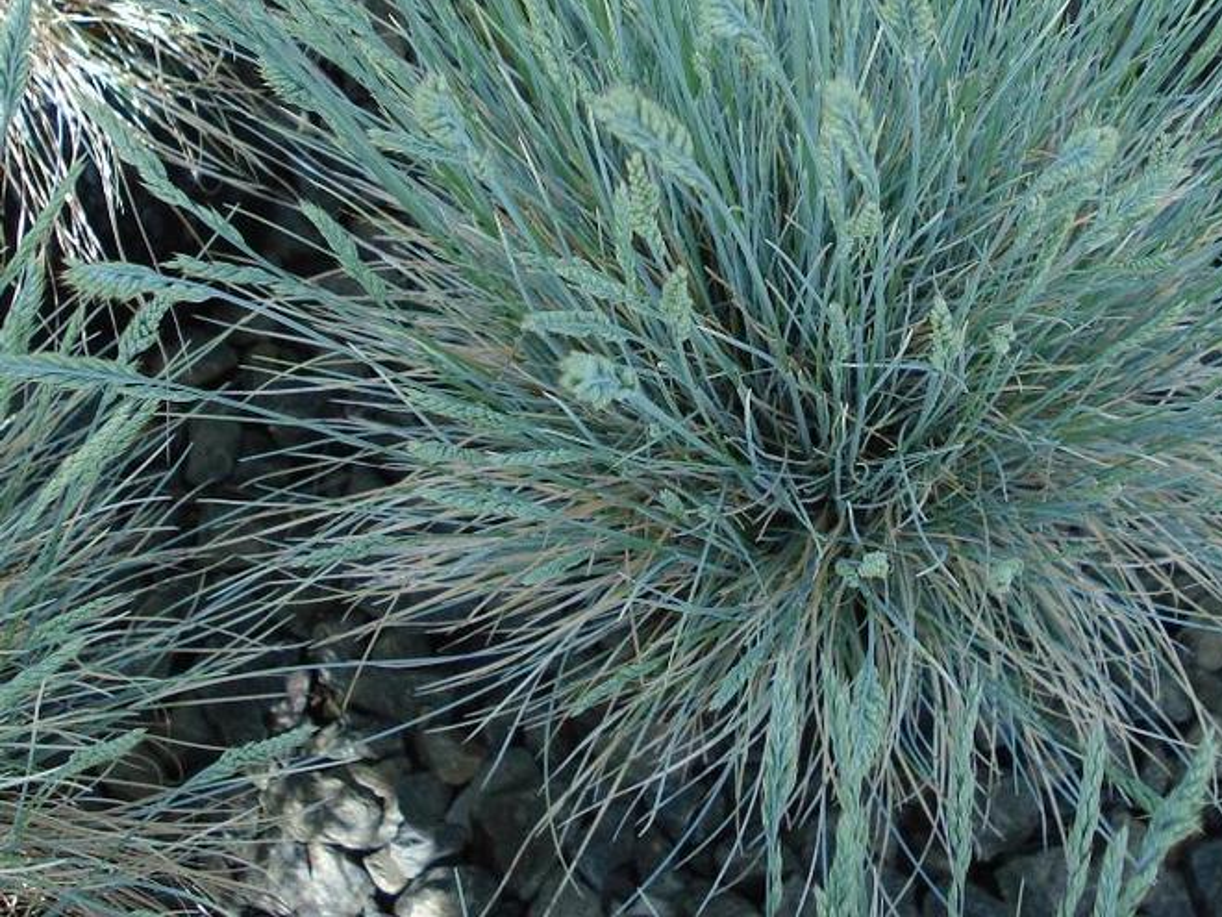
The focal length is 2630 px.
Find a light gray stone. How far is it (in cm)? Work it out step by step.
Position in the image: (330, 810)
Opposite edges: (280, 793), (386, 832)
Size in the image = √((386 - 280)² + (832 - 793)²) = 113 px
True size ≈ 3.3 cm
Distance = focal length · true size / size in the image = 2630 · 3.3 / 113 = 76.8 cm
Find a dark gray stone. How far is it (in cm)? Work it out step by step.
Position in the image: (510, 821)
Opposite edges: (491, 762), (532, 895)
Size in the image = √((532 - 491)² + (895 - 762)²) = 139 px
True size ≈ 4.1 cm
Distance = focal length · true size / size in the image = 2630 · 4.1 / 139 = 77.6 cm
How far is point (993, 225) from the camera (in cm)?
73.8
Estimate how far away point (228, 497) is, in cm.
84.5
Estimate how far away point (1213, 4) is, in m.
0.729
